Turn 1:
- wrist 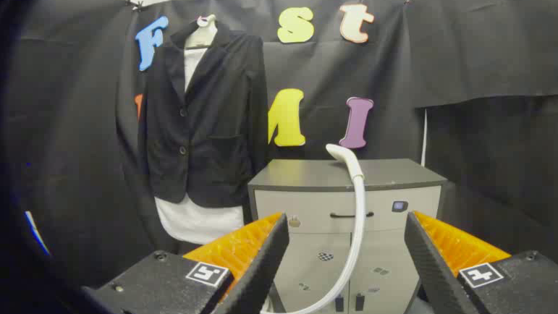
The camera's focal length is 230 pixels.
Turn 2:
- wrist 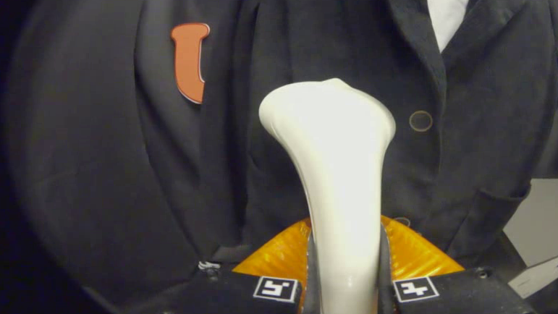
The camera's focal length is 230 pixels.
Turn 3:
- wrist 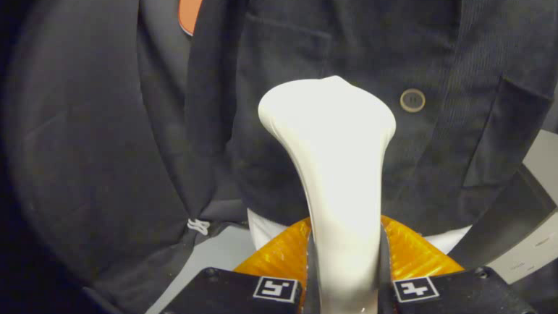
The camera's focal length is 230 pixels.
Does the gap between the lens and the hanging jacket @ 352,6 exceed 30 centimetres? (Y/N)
N
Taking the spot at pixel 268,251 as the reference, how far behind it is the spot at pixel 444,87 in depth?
3.8 centimetres
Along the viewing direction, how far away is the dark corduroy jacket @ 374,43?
15.0 centimetres
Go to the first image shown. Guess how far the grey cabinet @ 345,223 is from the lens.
58.1 centimetres
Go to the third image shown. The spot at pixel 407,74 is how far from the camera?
15.3 centimetres
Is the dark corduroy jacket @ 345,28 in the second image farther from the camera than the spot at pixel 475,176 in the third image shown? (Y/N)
N
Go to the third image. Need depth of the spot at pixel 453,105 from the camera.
15.8 centimetres
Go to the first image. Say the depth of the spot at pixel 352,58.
108.0 centimetres
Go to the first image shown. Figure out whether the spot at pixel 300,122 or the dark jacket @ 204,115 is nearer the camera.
the dark jacket @ 204,115
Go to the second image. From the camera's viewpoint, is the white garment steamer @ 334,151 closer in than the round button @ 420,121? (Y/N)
Y
